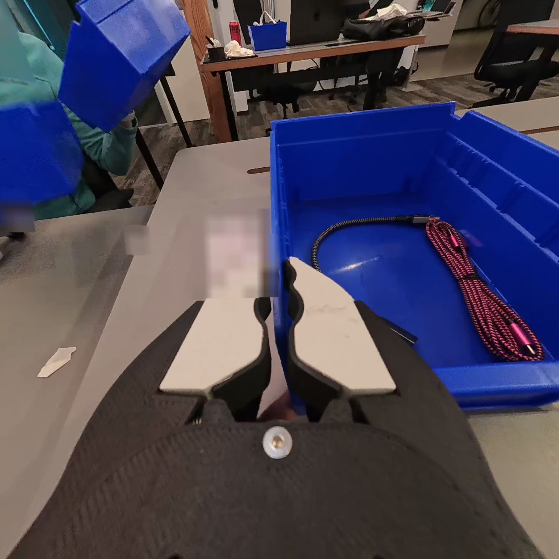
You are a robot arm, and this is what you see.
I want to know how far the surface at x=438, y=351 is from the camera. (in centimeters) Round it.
19

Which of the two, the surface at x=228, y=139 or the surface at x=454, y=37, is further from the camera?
surface at x=454, y=37

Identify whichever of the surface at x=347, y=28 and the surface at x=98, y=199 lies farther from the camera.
surface at x=347, y=28

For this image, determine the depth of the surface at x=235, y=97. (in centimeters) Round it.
331

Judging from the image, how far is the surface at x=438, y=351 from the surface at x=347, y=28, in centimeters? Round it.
201

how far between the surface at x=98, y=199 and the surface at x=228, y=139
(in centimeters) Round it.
201

